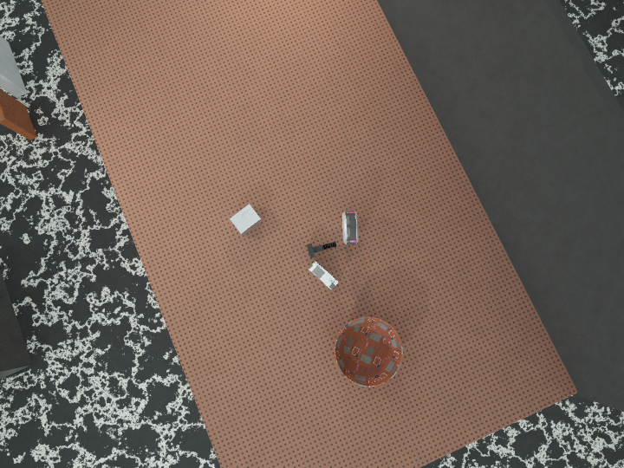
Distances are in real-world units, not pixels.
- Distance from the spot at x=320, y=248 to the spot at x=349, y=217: 5 in
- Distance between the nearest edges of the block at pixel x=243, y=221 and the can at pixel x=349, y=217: 8 in
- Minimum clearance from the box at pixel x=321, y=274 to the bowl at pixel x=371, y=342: 4 in
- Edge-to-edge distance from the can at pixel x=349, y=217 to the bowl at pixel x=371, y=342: 7 in
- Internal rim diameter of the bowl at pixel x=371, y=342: 6 in
